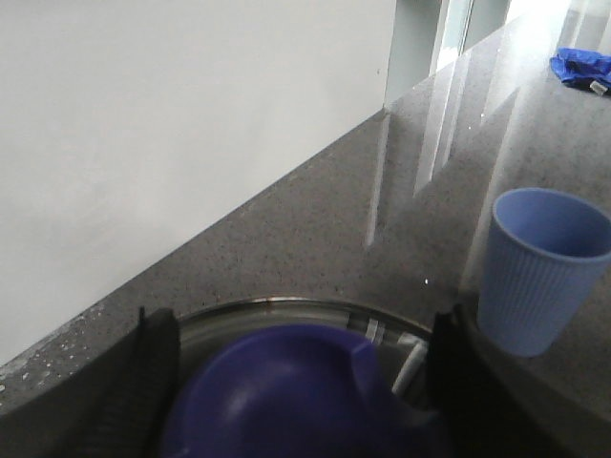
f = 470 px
Find the depth of the spot at <488, 208>.
(A) 0.271 m
(B) 1.015 m
(C) 0.525 m
Answer: C
what's the gap in depth from the blue knob near <296, 391> to the spot at <51, 197>
(A) 0.098 m
(B) 0.196 m
Answer: B
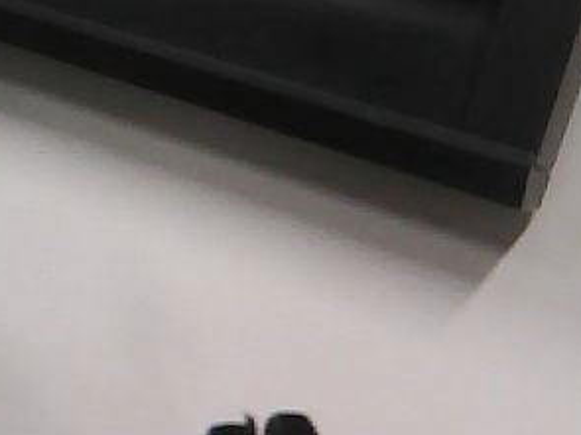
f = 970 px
Find the depth of the spot at <52, 284>.
(A) 0.378 m
(B) 0.579 m
(C) 1.362 m
(D) 0.888 m
Answer: B
what's the gap in depth from the spot at <558, 189> to the spot at <16, 95>
(A) 0.250 m
(B) 0.027 m
(C) 0.057 m
(D) 0.120 m
Answer: D
